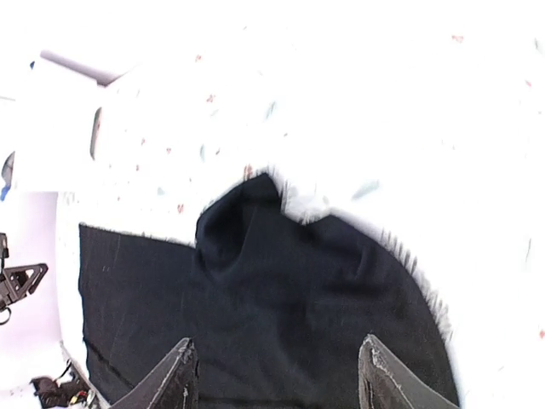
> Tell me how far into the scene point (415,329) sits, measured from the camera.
0.179 meters
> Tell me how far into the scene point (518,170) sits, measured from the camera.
0.148 meters
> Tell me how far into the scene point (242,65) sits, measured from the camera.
0.289 meters
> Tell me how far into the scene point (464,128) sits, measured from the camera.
0.171 meters
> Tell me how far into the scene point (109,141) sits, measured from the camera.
0.464 meters
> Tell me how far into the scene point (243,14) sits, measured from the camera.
0.295 meters
